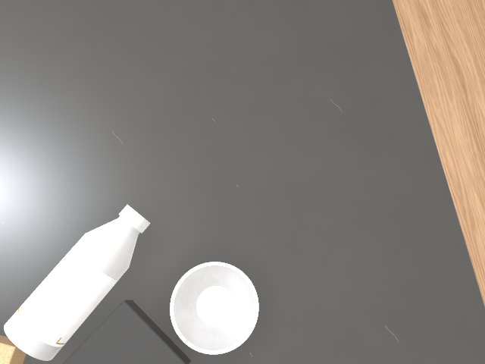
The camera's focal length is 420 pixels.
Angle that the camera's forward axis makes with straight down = 15 degrees
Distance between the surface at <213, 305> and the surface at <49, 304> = 15cm
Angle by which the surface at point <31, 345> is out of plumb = 65 degrees
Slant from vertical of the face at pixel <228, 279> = 35 degrees
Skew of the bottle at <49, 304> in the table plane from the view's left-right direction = 52 degrees
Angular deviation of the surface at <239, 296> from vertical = 38 degrees
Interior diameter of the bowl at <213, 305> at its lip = 8cm
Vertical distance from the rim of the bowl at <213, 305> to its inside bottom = 3cm
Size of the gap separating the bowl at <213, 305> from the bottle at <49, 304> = 5cm
